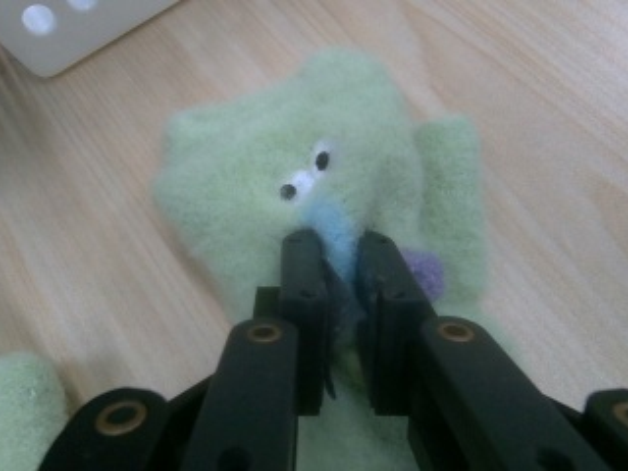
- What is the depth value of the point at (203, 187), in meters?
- 0.092m
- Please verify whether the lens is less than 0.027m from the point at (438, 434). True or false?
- False
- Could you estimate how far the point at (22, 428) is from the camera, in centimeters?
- 9.4cm
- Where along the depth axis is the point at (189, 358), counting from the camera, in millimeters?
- 114mm
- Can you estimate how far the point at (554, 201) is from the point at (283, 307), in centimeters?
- 9.2cm
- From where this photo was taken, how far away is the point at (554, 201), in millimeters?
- 123mm
